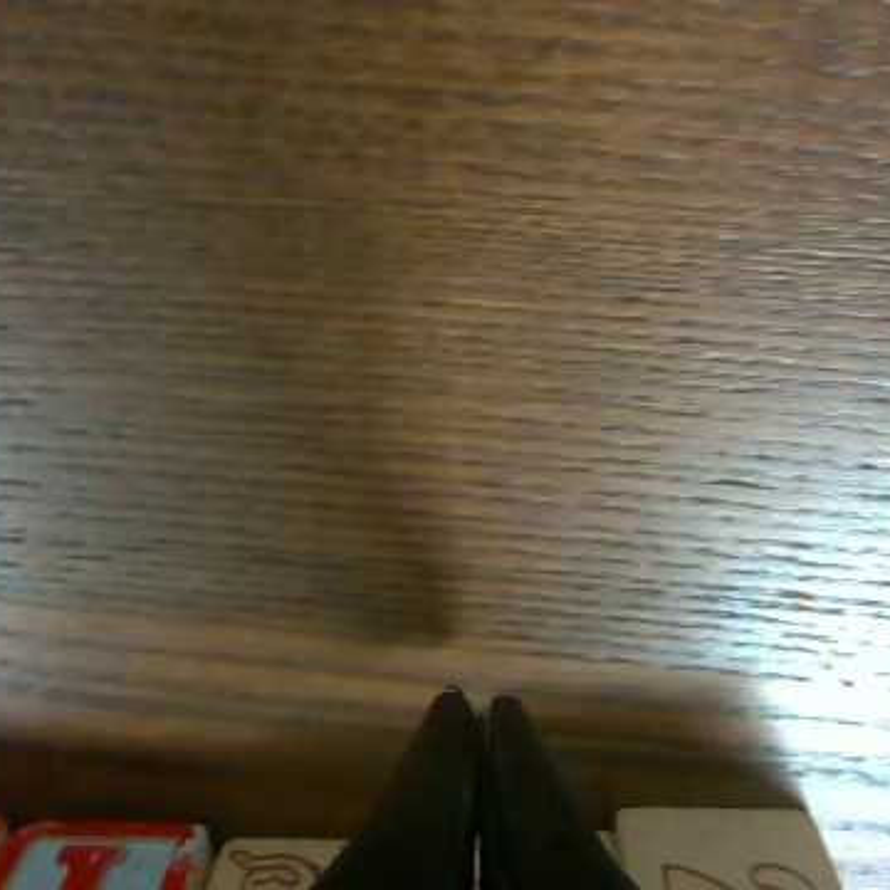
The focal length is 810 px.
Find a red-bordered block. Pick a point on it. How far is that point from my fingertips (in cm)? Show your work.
Where the fingertips would meet: at (473, 737), depth ≈ 9.5 cm
Red-bordered block: at (63, 854), depth ≈ 11.7 cm
Forward = object depth − fingertip depth = 11.7 − 9.5 = 2.2 cm
Right of the fingertips ≈ -6.0 cm
Down from the fingertips ≈ 2.6 cm
Distance = √(forward² + right² + down²) = √(2.2² + (-6.0)² + 2.6²) = 6.9 cm
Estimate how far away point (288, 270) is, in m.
0.09
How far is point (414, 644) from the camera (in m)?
0.11
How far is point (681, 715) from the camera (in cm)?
11.1
